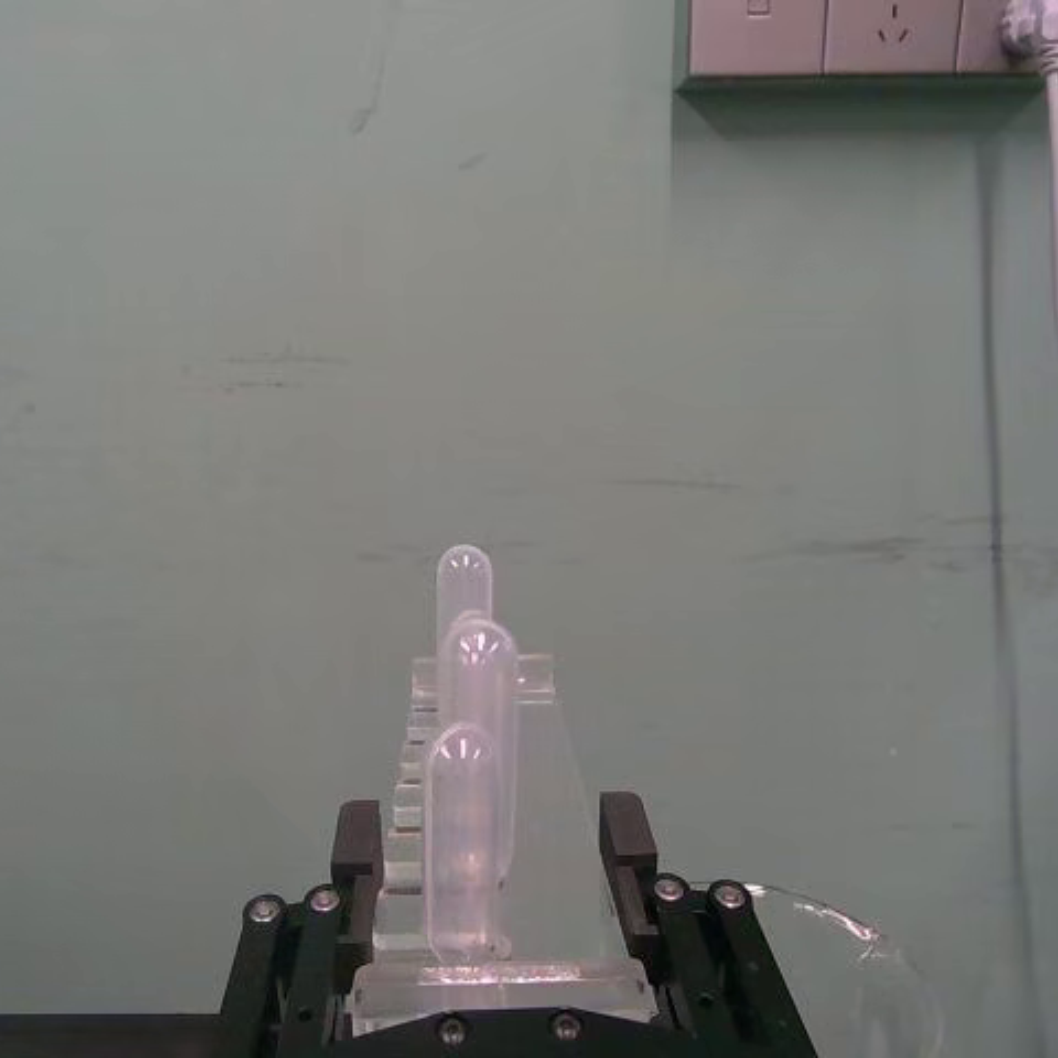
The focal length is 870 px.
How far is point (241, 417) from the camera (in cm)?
59.7
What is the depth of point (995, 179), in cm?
59.2
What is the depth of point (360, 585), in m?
0.623
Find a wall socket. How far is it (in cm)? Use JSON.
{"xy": [735, 42], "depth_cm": 54.1}
